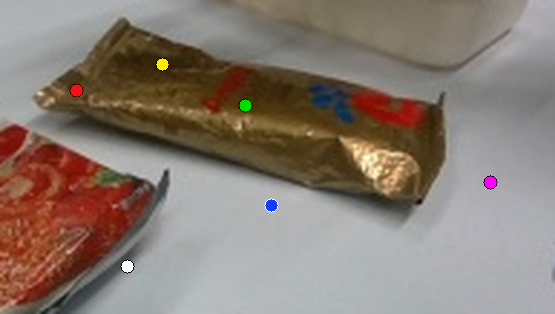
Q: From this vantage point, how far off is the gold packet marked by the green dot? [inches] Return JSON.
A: {"value_in": 12.0}
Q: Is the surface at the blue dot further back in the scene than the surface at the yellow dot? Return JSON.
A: {"value": false}
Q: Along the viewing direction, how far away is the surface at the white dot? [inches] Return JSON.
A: {"value_in": 9.5}
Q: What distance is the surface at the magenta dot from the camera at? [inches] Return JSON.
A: {"value_in": 12.4}
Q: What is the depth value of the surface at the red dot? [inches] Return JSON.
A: {"value_in": 12.3}
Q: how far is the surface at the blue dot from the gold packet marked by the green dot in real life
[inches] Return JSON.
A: {"value_in": 2.1}
